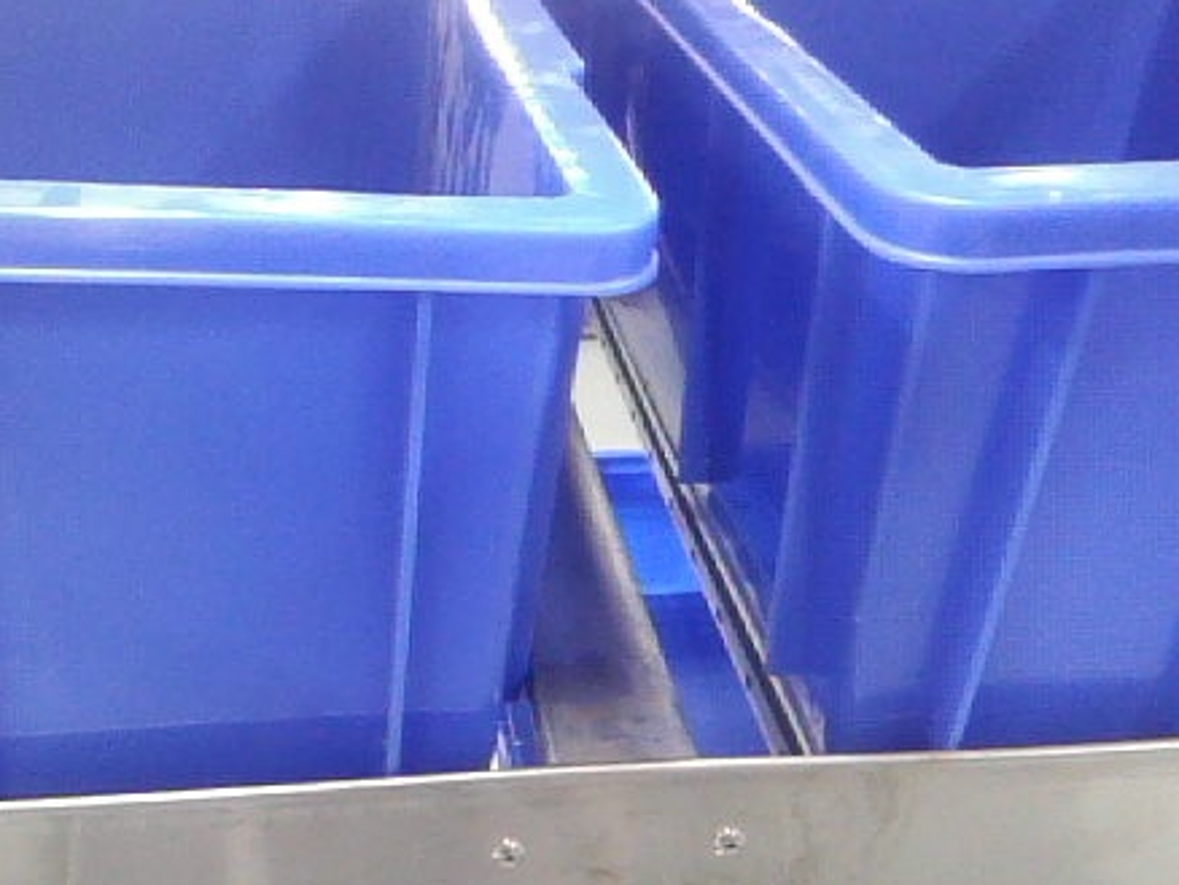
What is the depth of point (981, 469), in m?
0.305
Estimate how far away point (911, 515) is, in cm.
31.1
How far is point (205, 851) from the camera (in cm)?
33.4
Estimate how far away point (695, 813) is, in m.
0.341
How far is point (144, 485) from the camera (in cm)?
29.2
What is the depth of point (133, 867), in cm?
33.5
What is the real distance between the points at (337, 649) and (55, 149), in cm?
34.3
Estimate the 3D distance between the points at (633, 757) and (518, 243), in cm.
14.5
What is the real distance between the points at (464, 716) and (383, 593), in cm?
4.5
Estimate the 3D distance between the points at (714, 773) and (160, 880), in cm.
14.3
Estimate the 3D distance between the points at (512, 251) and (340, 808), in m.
0.150
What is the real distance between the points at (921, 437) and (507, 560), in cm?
9.8
